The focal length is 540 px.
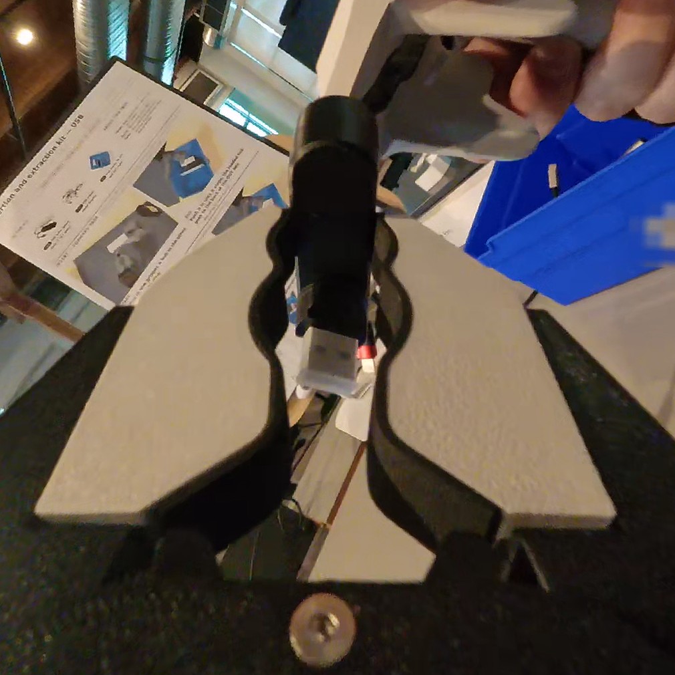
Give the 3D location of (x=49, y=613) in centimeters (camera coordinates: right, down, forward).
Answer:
(-2.8, 2.6, 5.8)

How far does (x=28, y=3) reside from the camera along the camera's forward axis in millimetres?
3680

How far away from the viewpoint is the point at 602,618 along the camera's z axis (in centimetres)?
5.9

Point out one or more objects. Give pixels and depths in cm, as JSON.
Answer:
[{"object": "instruction sheet", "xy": [134, 204], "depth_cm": 65.2}, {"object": "black hub", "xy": [332, 224], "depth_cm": 11.9}]

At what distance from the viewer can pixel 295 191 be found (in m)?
0.114

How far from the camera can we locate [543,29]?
125mm

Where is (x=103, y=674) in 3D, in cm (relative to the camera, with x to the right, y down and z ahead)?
(-2.0, 2.8, 5.1)

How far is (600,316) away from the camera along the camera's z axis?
0.429m

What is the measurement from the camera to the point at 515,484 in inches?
2.74

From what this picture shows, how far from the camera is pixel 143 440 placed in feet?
0.241

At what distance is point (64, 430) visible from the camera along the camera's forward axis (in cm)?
7.4
